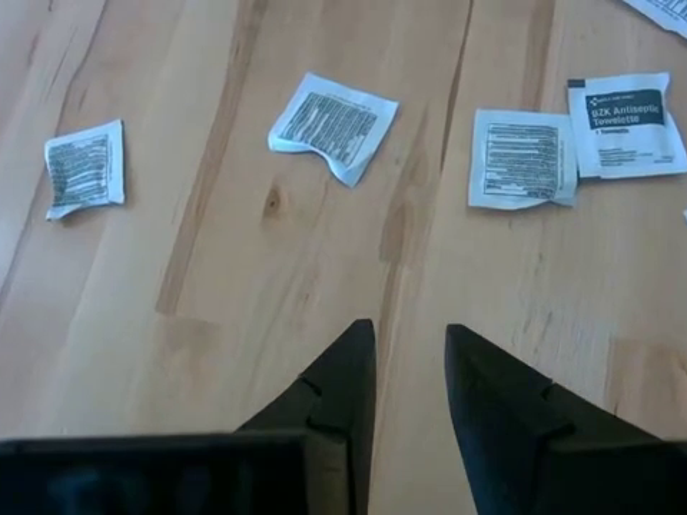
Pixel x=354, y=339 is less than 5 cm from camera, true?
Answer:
no
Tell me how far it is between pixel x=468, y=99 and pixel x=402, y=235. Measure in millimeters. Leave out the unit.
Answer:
82
